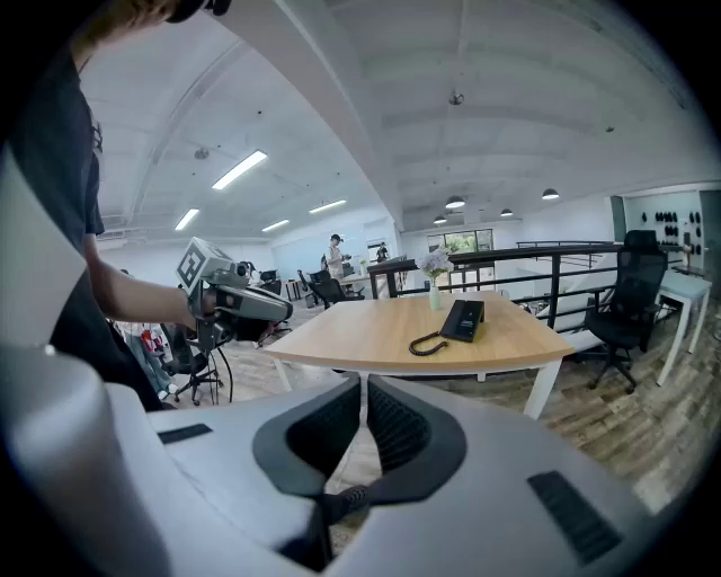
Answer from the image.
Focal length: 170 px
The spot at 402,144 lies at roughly 2.89 m from the camera.
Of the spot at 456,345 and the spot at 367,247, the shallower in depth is the spot at 456,345.
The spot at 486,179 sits 3.86 m from the camera.
